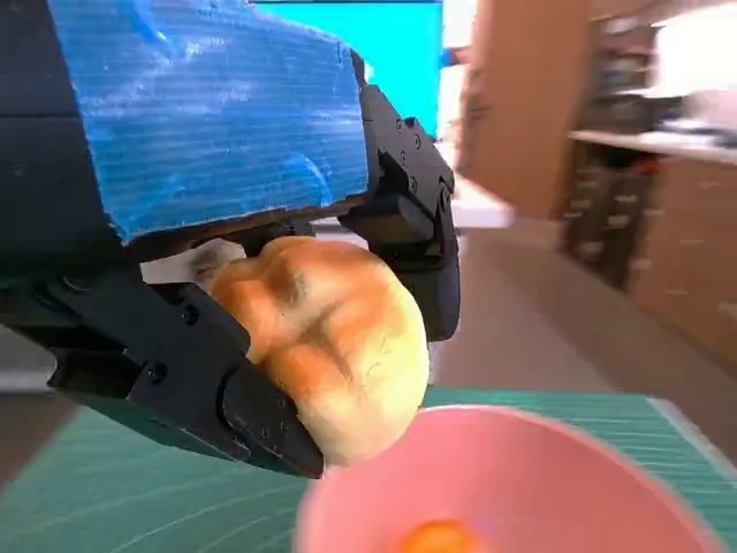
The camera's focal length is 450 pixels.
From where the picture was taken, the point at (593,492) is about 26.5 centimetres away.
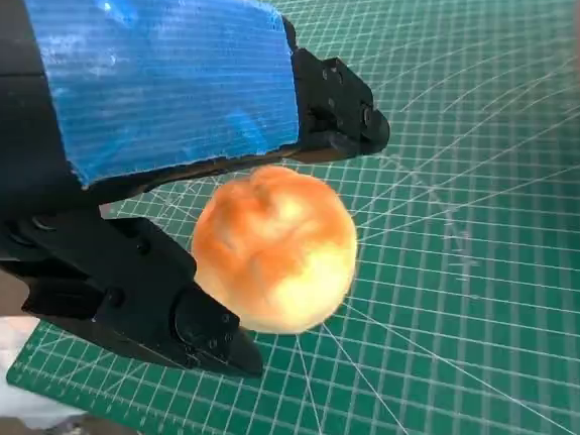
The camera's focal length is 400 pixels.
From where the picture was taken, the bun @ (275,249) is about 15.4 centimetres away.
